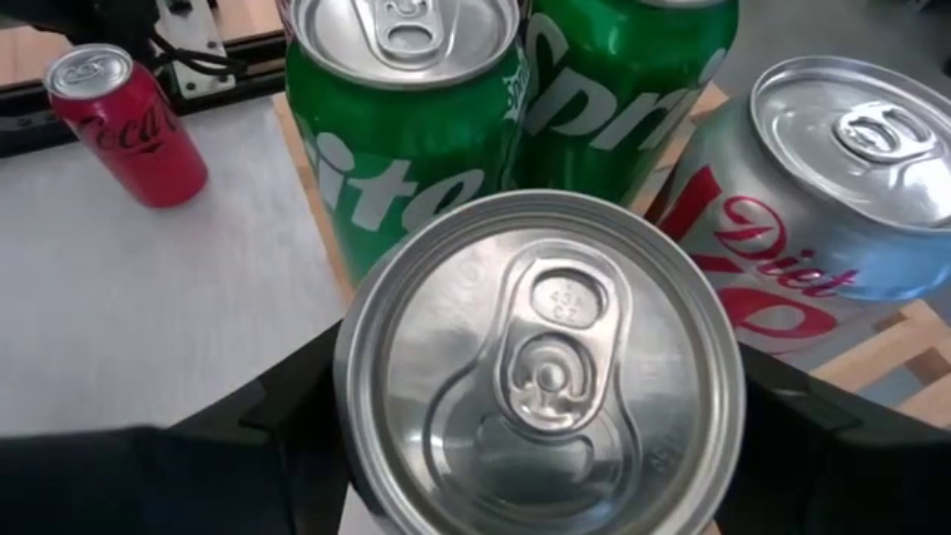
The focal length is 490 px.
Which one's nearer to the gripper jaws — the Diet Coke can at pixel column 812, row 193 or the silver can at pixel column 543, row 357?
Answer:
The silver can
